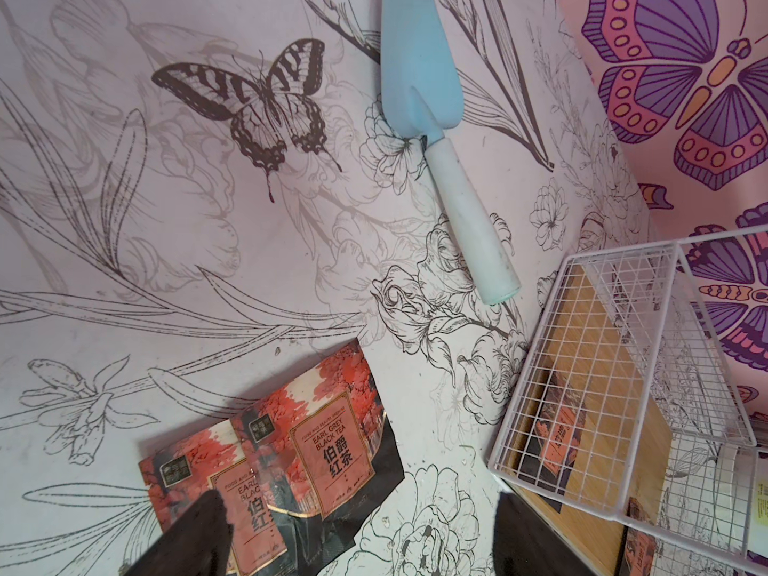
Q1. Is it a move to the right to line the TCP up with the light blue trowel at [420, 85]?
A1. yes

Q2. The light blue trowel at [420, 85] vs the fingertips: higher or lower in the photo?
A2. higher

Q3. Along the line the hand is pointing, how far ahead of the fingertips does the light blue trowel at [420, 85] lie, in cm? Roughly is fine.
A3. about 20cm

